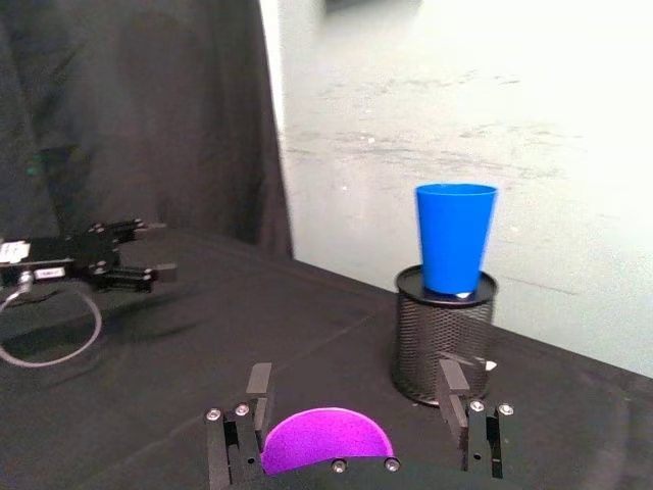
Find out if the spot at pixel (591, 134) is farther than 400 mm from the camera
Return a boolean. True
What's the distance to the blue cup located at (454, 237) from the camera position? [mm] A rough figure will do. It's roughly 302 mm from the lens.
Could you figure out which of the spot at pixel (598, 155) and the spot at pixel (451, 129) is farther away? Probably the spot at pixel (451, 129).
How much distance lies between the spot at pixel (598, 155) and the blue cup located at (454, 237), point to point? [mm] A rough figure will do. Around 417 mm, point to point.
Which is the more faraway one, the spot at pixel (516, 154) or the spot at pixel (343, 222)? The spot at pixel (343, 222) is the farther one.
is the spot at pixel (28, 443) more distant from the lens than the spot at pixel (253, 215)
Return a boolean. False
